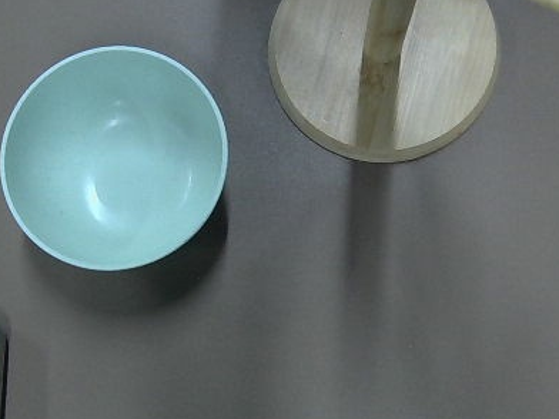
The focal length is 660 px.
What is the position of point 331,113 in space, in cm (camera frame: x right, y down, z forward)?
(3.3, -6.2, 43.0)

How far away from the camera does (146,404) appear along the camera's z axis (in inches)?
15.99

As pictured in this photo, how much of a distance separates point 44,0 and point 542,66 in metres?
0.340

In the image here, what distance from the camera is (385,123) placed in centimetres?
42.8

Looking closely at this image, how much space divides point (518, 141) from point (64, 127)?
0.290 metres

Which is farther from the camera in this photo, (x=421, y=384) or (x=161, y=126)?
(x=161, y=126)

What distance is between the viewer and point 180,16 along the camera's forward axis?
1.510 ft

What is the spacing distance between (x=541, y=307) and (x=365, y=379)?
0.385ft

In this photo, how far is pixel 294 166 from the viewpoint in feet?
1.428

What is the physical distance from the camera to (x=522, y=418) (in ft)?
1.301

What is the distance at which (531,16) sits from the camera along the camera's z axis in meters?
0.451

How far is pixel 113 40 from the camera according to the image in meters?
0.458

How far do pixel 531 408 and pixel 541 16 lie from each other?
0.254 meters

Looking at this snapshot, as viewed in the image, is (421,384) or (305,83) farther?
(305,83)

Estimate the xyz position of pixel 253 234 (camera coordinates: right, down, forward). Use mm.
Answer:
(-17, 16, 426)

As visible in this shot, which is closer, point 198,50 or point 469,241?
point 469,241

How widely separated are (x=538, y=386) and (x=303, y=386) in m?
0.143

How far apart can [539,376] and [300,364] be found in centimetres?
14.6

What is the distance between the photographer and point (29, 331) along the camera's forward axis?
41.9 cm

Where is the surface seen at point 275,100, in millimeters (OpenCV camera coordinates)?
(-3, -72, 445)

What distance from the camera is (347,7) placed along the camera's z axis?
1.460 feet
